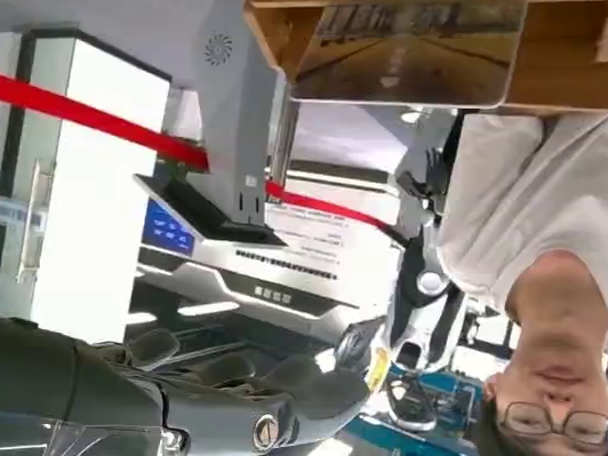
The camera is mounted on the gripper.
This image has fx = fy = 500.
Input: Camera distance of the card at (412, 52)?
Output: approximately 5.2 inches
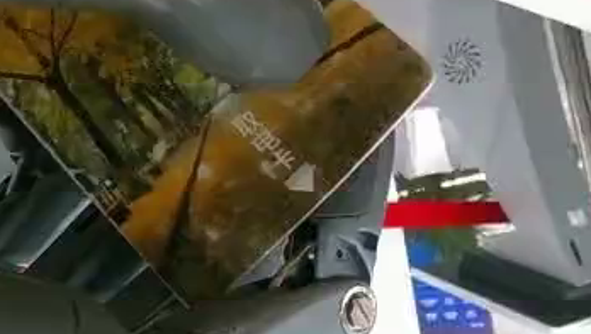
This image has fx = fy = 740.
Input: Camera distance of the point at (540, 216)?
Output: approximately 54.4 inches
